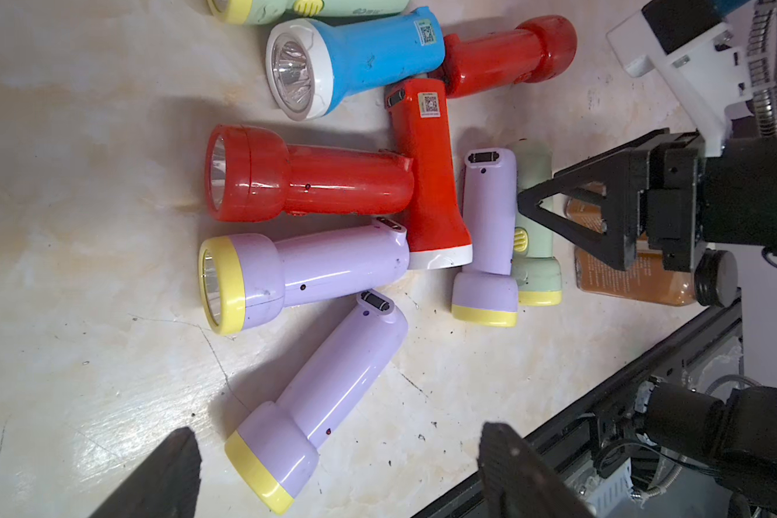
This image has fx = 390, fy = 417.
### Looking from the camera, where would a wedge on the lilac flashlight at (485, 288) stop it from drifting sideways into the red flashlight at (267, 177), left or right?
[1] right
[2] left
2

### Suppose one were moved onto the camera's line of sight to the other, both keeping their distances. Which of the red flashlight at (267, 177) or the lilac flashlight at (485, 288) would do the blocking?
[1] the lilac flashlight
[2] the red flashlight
2

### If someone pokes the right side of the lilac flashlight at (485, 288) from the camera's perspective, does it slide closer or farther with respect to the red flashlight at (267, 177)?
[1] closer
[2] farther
1

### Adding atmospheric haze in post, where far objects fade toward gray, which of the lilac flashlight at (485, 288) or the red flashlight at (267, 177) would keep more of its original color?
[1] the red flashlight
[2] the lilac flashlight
1

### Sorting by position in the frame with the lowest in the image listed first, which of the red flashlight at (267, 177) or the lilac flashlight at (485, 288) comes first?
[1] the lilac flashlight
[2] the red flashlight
1

